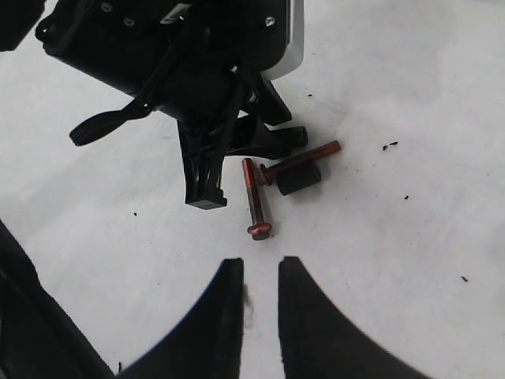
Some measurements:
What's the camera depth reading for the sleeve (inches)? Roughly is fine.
Maybe 12 inches.
